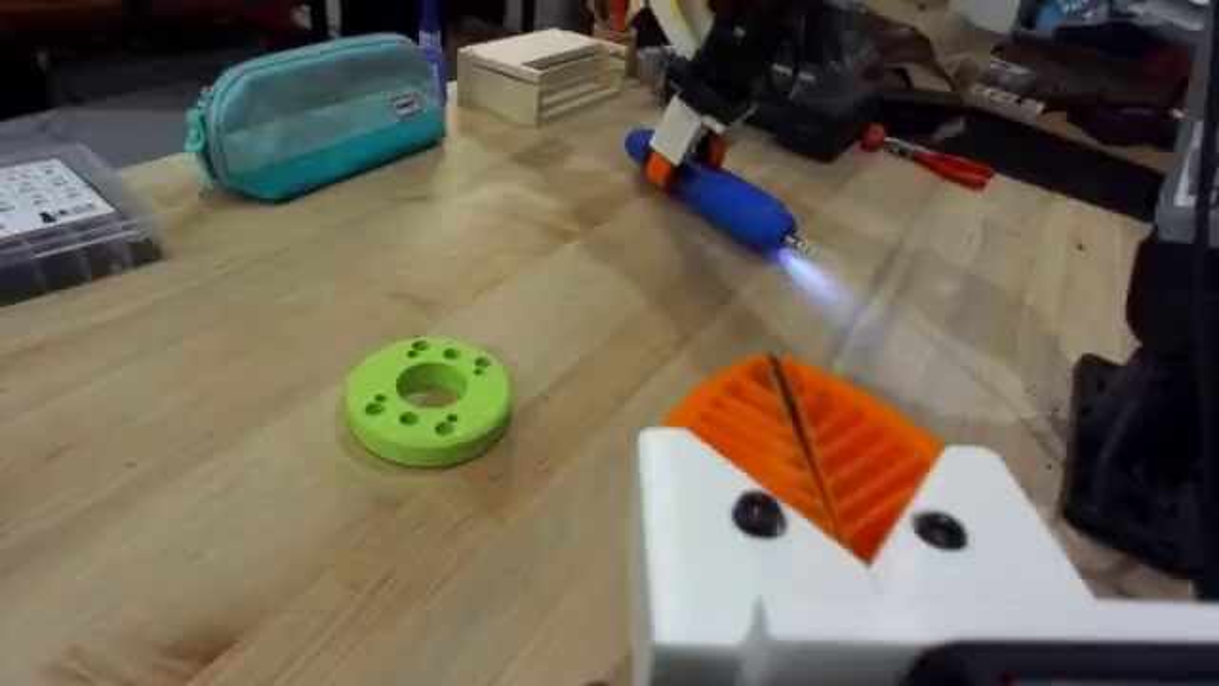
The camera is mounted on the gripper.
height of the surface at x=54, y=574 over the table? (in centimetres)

0.0 centimeters.

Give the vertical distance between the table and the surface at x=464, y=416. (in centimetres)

2.0 centimeters.

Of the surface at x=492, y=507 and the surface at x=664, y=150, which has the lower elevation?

The surface at x=492, y=507.

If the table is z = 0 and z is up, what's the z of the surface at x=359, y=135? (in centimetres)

2.9 centimeters.

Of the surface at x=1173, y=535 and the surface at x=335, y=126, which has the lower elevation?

The surface at x=1173, y=535.

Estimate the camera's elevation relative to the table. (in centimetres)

28.3 centimeters.

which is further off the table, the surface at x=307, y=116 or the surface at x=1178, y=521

The surface at x=307, y=116.

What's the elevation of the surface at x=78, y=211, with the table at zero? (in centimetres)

3.6 centimeters.

